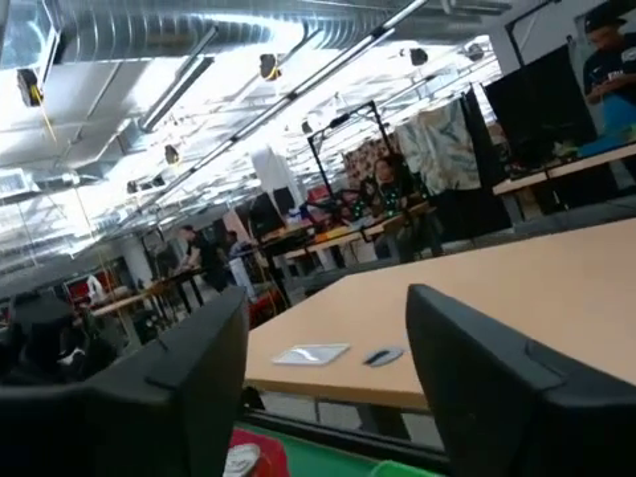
lens-to-point x=220, y=313 distance (m) ... 0.09
foreground pick, point x=278, y=39 vs point x=627, y=170 ... point x=627, y=170
point x=203, y=396 depth from viewpoint (m) ... 0.07
far object point x=603, y=155 vs point x=12, y=131 ... point x=12, y=131
real distance point x=12, y=131 to point x=370, y=73 (m) ... 3.78
point x=370, y=73 depth (m) ... 5.04
point x=603, y=155 → point x=627, y=170 length (m) ... 0.48
